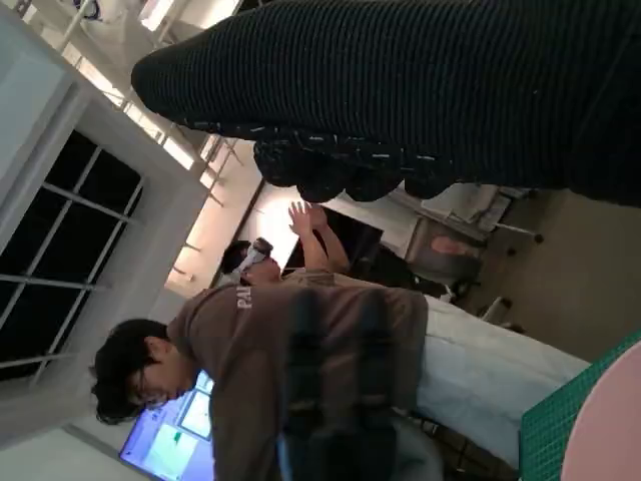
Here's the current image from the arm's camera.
distance from camera to the spot at pixel x=607, y=437? (in millimeters) A rough figure will do.
253 millimeters
Is the spot at pixel x=606, y=442 less than 130 millimeters away from where the picture was taken?
no
distance from camera to the spot at pixel x=606, y=420? (in millimeters) A rough figure will do.
253 millimeters
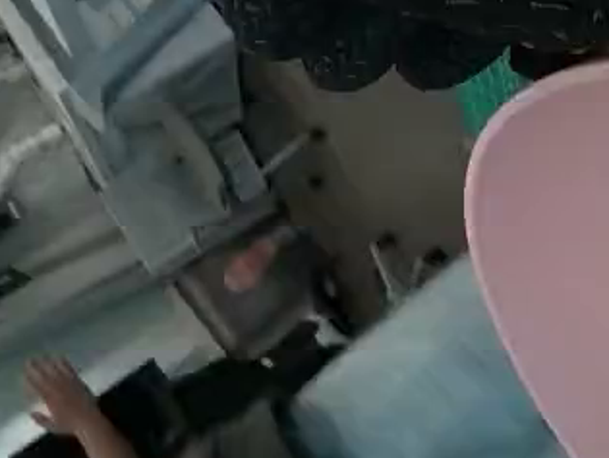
distance from camera to the spot at pixel x=550, y=385? (in millimeters) A rough figure will do.
199 millimeters
Is the spot at pixel x=555, y=397 less than 300 millimeters away from where the picture was taken?
yes
distance from camera to the spot at pixel x=602, y=414? (in millimeters) A rough figure will do.
201 millimeters
